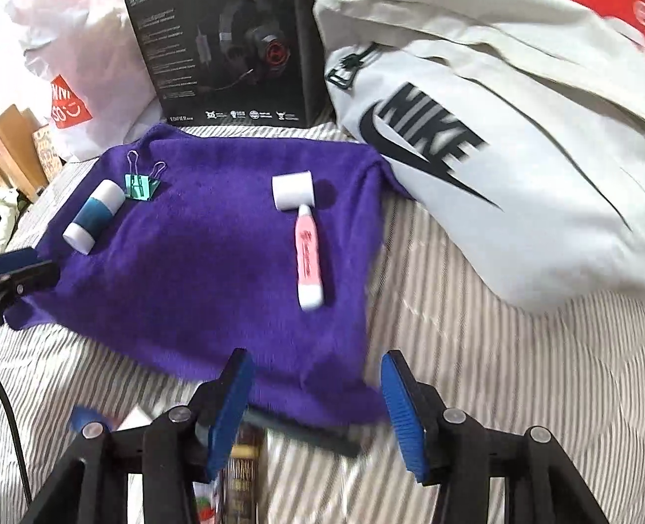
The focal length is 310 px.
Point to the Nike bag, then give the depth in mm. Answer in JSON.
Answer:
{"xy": [499, 140], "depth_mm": 147}

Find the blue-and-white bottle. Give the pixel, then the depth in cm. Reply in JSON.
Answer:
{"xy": [93, 216], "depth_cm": 23.8}

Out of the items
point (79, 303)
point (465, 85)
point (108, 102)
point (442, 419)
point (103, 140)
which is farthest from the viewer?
point (103, 140)

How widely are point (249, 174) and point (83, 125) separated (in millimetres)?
268

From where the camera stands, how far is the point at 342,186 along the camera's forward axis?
0.251 m

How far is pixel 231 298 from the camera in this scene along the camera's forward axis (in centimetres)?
21.1

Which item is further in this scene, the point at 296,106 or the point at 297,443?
the point at 296,106

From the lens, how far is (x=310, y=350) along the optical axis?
0.185 meters

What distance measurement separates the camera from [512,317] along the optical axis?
0.195 m

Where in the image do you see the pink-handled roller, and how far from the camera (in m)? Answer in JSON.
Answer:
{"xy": [305, 244], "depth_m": 0.218}

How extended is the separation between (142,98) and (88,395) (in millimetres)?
367

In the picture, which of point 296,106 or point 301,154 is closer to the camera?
point 301,154

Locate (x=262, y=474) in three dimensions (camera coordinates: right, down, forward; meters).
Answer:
(-0.036, 0.126, 0.147)

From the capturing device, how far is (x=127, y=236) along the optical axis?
9.91 inches

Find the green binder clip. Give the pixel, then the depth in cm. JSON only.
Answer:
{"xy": [141, 185], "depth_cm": 27.1}

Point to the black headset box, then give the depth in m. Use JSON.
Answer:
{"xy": [222, 36], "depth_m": 0.245}

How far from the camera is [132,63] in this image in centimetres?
27.3

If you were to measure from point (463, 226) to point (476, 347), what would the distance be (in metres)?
0.085

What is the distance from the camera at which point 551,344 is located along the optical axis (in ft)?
0.588

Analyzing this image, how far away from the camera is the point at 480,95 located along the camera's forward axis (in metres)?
0.152

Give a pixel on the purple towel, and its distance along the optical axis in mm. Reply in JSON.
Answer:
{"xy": [211, 259], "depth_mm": 230}

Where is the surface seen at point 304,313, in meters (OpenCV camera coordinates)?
(-0.012, 0.034, 0.200)

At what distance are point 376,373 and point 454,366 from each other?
53 mm
